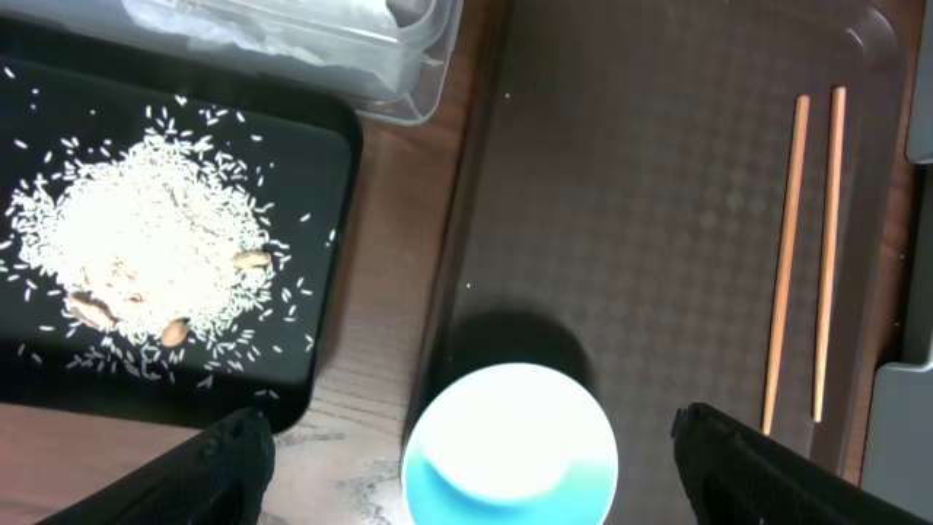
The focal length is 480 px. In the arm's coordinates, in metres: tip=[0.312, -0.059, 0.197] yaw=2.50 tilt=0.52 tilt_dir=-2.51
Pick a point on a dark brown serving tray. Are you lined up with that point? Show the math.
Dark brown serving tray: at (610, 260)
Spot straight below the gripper: (413, 330)
Offset right in the picture: about 0.129 m
Offset up in the picture: about 0.046 m
Picture right, in the arm's axes = (cos(yaw), sin(yaw)) = (cos(2.50), sin(2.50)) = (-0.801, 0.598)
Picture up, in the arm's axes = (-sin(yaw), cos(yaw)) = (-0.598, -0.801)
Move = offset right * picture right + offset up * picture up = 0.129 * (-0.801, 0.598) + 0.046 * (-0.598, -0.801) = (-0.131, 0.040) m
Target = tip + move = (0.312, -0.059) + (-0.131, 0.040) = (0.181, -0.019) m
Distance to move = sqrt((-0.131)^2 + 0.040^2) = 0.137 m
Lined up (within 0.02 m)? 0.137 >= 0.02, so no
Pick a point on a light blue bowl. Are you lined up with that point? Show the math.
Light blue bowl: at (510, 461)
Spot straight below the gripper: (413, 330)
Offset right in the picture: about 0.061 m
Offset up in the picture: about -0.082 m
Picture right, in the arm's axes = (cos(yaw), sin(yaw)) = (cos(2.50), sin(2.50)) = (-0.801, 0.598)
Picture up, in the arm's axes = (-sin(yaw), cos(yaw)) = (-0.598, -0.801)
Move = offset right * picture right + offset up * picture up = 0.061 * (-0.801, 0.598) + (-0.082) * (-0.598, -0.801) = (0.000, 0.102) m
Target = tip + move = (0.312, -0.059) + (0.000, 0.102) = (0.312, 0.043) m
Distance to move = sqrt(0.000^2 + 0.102^2) = 0.102 m
Lined up (within 0.02 m)? 0.102 >= 0.02, so no
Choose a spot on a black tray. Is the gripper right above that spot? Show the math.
Black tray: at (98, 79)
Spot straight below the gripper: (413, 330)
Offset right in the picture: about -0.184 m
Offset up in the picture: about 0.146 m
Picture right, in the arm's axes = (cos(yaw), sin(yaw)) = (cos(2.50), sin(2.50)) = (-0.801, 0.598)
Picture up, in the arm's axes = (-sin(yaw), cos(yaw)) = (-0.598, -0.801)
Move = offset right * picture right + offset up * picture up = -0.184 * (-0.801, 0.598) + 0.146 * (-0.598, -0.801) = (0.060, -0.227) m
Target = tip + move = (0.312, -0.059) + (0.060, -0.227) = (0.372, -0.286) m
Distance to move = sqrt(0.060^2 + (-0.227)^2) = 0.235 m
Lined up (within 0.02 m)? 0.235 >= 0.02, so no
